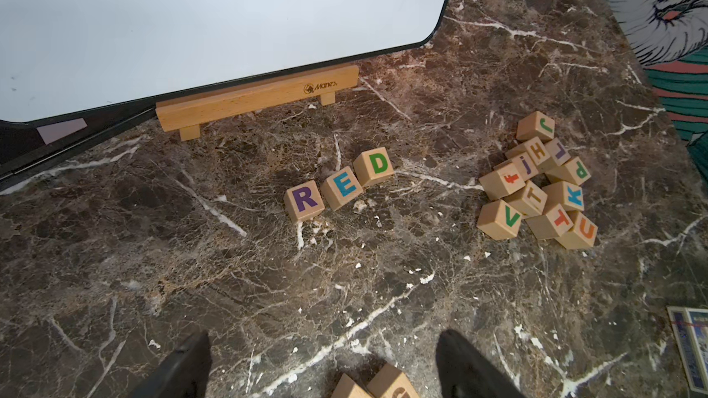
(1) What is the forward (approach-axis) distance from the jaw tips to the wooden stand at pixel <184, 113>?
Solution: approximately 17.0 cm
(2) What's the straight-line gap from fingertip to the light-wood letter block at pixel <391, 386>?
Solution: approximately 18.4 cm
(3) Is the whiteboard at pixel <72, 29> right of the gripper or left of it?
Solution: left
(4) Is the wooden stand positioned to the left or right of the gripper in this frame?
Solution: left
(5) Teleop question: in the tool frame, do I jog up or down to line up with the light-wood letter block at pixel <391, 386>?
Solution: down
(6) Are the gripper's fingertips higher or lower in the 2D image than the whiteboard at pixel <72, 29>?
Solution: lower
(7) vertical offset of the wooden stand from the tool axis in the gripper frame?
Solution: up 3.4 cm
